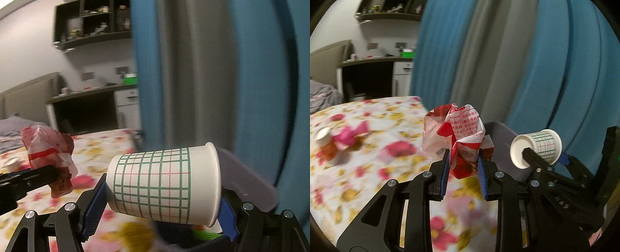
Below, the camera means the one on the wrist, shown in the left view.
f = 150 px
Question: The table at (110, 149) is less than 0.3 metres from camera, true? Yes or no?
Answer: no

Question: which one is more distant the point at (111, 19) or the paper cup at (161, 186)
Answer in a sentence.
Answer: Out of the point at (111, 19) and the paper cup at (161, 186), the one further from the camera is the point at (111, 19).

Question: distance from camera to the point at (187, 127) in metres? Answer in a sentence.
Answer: In camera coordinates, the point at (187, 127) has a depth of 0.470 metres.

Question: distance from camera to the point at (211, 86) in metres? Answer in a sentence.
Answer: The scene depth at the point at (211, 86) is 0.347 metres.

